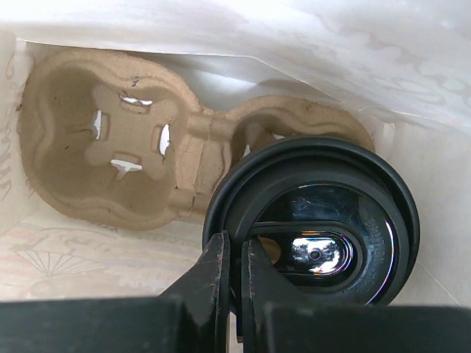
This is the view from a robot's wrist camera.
If the camera's near clipping plane were pushed steadily outward, which of the brown pulp carrier near (117, 148) or the takeout coffee near (342, 192) would get clipped first?
(A) the takeout coffee (B) the brown pulp carrier
A
If x-coordinates increased from the right edge toward the left edge, would the takeout coffee near (342, 192) have a higher x-coordinate than the brown pulp carrier near (117, 148)?
(A) yes (B) no
B
To guard the brown pulp carrier near (117, 148) against a sideways collision with the takeout coffee near (342, 192), on which side of the brown pulp carrier near (117, 148) should a bumper go, right or left?
(A) right (B) left
A
